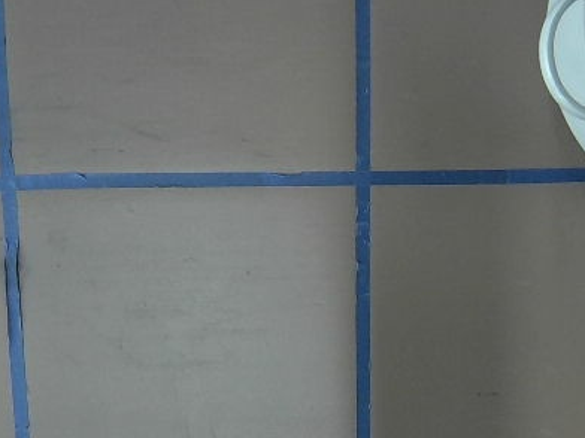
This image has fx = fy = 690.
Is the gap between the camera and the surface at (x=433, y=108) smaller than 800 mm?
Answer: yes
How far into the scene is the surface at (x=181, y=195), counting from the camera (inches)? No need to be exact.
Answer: around 19 in
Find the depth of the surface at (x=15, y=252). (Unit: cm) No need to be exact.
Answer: around 48 cm
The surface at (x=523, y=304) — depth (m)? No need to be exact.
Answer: around 0.46 m
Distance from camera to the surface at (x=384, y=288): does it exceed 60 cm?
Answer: no
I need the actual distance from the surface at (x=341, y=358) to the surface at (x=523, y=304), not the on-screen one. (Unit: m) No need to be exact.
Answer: around 0.13 m
